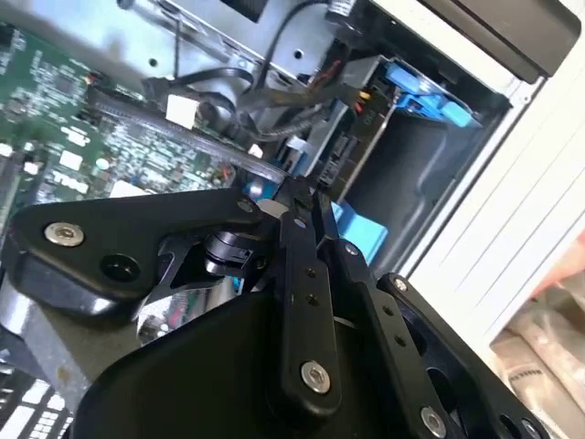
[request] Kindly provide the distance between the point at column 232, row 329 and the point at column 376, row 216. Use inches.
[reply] 7.4 inches
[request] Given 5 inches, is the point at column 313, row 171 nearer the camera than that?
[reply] No
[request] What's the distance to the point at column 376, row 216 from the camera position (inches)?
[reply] 9.7 inches
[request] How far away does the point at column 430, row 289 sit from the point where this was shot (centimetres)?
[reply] 41.4 centimetres
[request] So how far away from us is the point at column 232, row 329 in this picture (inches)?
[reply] 2.9 inches
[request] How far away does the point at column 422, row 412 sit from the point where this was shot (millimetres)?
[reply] 65 millimetres
